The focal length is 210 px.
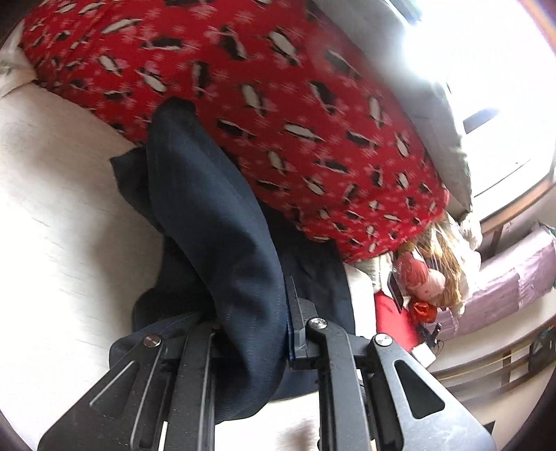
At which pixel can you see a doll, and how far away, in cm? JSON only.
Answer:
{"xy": [431, 274], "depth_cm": 65.0}

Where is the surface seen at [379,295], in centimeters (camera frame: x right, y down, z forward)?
(35.4, 21.1, 61.4)

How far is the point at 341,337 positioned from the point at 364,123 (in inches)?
10.49

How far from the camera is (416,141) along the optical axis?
25.1 cm

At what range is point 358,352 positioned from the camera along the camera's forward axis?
6.9 cm

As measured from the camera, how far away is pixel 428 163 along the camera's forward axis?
0.282m

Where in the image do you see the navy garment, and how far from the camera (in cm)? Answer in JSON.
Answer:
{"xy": [215, 222], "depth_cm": 10.6}

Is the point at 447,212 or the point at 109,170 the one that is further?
the point at 447,212

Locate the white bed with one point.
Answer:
(52, 194)

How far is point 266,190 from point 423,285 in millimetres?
731

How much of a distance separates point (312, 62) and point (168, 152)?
0.627 ft

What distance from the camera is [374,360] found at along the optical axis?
0.061 m

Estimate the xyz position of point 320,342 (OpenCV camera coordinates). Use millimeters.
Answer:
(19, 45, 76)

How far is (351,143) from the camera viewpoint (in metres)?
0.267

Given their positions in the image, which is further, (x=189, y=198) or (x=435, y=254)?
(x=435, y=254)

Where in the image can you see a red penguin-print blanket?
(278, 104)

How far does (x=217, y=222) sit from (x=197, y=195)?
18mm

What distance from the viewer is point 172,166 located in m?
0.106

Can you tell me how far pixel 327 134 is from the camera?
257mm

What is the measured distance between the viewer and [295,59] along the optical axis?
178mm
